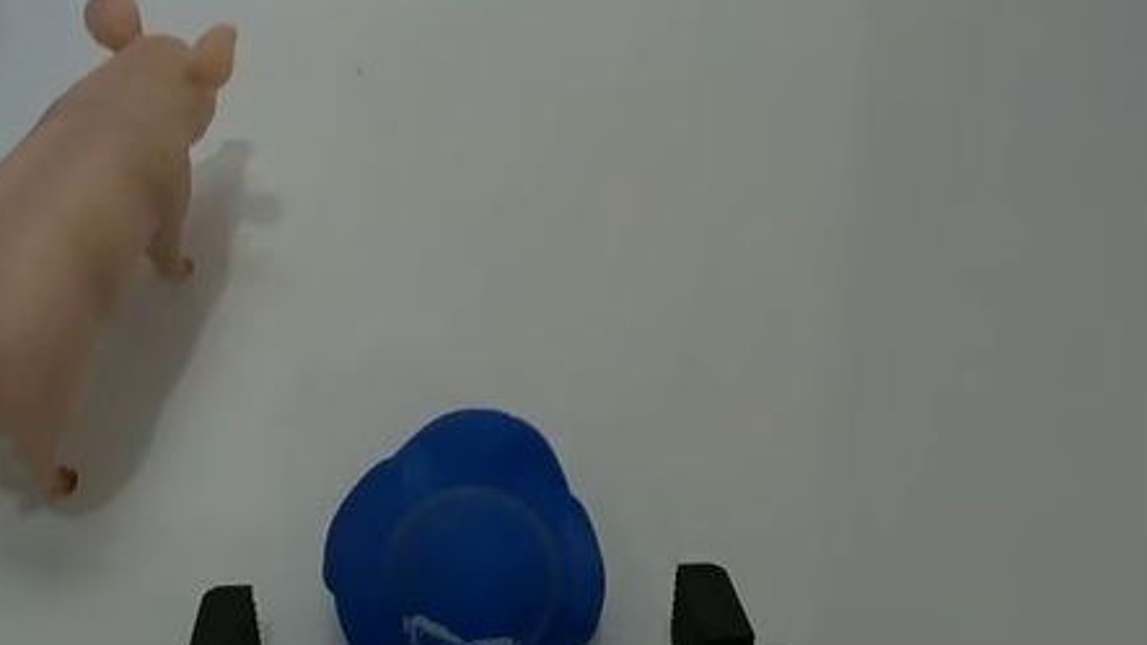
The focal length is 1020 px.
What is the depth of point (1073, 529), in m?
0.217
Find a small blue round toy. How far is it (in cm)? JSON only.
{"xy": [464, 558], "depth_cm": 15.0}
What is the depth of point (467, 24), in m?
0.277
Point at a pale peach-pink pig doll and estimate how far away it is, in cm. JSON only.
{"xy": [50, 260], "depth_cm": 16.2}
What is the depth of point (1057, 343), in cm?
24.4
